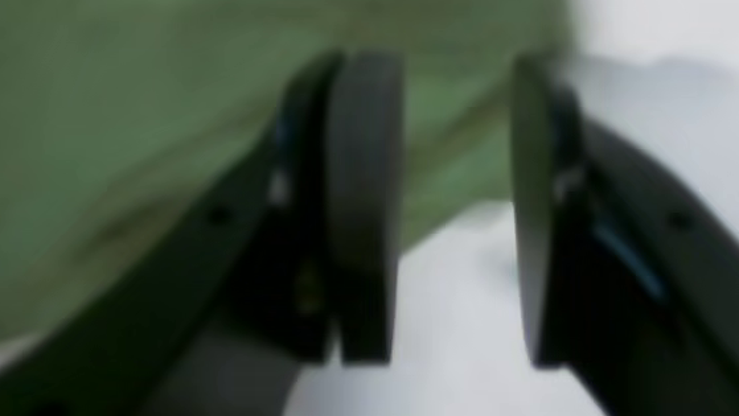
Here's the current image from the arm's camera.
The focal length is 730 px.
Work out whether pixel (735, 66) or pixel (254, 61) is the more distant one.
pixel (254, 61)
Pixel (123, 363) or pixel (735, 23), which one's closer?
pixel (123, 363)
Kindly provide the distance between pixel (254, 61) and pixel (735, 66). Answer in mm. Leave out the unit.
139
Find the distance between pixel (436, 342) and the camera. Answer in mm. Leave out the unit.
248
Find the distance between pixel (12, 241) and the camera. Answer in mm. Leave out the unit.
304
